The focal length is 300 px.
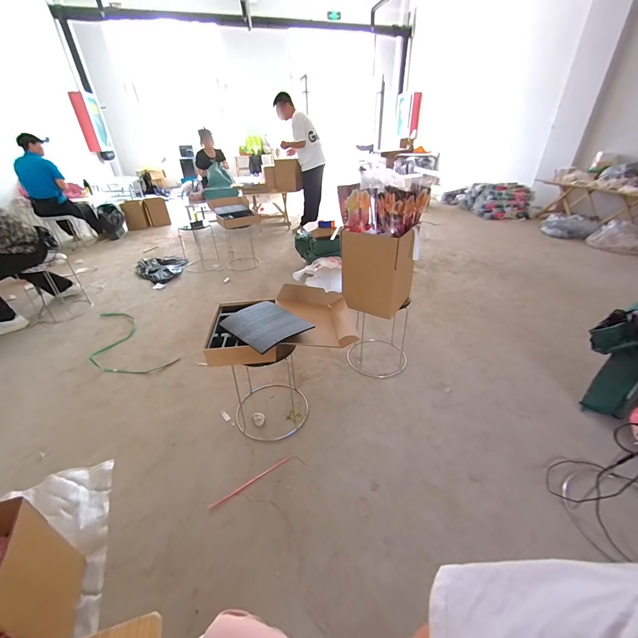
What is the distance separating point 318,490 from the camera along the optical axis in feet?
3.76

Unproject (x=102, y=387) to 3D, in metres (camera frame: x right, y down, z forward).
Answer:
(-1.224, 0.387, 1.671)

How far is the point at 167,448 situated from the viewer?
133.5 cm

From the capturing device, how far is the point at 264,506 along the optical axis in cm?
110.7

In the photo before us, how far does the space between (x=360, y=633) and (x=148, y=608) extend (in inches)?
24.73

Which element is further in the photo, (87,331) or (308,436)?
(87,331)

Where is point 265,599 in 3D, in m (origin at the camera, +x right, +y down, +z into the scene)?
(-0.164, 0.860, 0.906)

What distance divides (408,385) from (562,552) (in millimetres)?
814

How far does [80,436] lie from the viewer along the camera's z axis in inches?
55.31

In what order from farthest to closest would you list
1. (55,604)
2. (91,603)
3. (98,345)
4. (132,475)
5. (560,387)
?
(98,345)
(560,387)
(132,475)
(91,603)
(55,604)

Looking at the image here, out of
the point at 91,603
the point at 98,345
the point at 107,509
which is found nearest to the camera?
the point at 91,603

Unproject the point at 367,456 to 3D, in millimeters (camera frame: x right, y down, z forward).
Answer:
(212, 599, 1292)

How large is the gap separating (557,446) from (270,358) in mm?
1262

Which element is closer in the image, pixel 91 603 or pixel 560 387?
pixel 91 603

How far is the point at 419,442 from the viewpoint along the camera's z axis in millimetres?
1337

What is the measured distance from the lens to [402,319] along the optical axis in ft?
6.08

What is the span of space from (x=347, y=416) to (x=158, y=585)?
2.969 feet

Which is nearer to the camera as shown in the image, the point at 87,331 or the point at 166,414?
the point at 166,414

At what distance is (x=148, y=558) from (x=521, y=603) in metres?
1.24

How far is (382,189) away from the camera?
1284mm

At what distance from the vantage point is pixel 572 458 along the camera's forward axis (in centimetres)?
120.0

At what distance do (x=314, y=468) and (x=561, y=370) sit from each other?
4.329ft

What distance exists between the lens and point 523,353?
5.399ft
